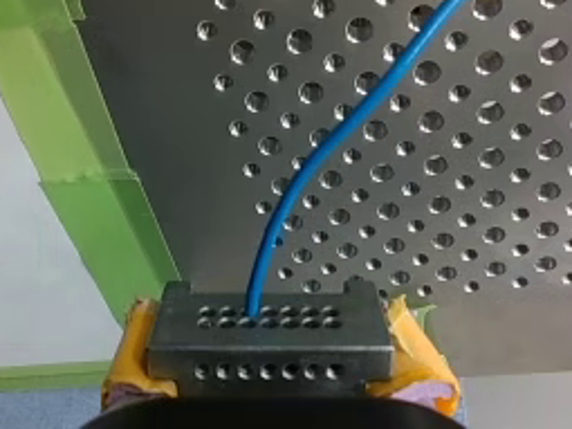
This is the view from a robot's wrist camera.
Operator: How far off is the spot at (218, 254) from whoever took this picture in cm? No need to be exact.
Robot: approx. 30cm
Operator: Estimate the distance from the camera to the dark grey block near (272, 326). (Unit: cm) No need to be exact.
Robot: approx. 11cm
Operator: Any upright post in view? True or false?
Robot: false
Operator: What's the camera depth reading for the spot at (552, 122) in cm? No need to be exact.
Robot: approx. 25cm
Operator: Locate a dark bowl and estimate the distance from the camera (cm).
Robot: not in the image
